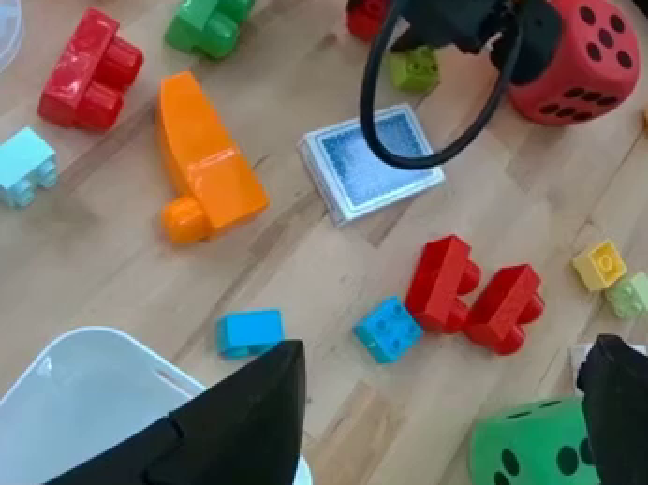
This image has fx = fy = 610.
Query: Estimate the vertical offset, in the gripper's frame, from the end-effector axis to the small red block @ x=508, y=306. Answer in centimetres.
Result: 12 cm down
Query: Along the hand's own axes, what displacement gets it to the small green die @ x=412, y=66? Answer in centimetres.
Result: 1 cm right, then 3 cm up, then 39 cm forward
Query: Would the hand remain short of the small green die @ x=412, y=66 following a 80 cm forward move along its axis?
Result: nope
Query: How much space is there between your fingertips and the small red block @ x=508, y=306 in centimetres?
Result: 33 cm
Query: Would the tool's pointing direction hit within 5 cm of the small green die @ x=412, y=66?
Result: yep
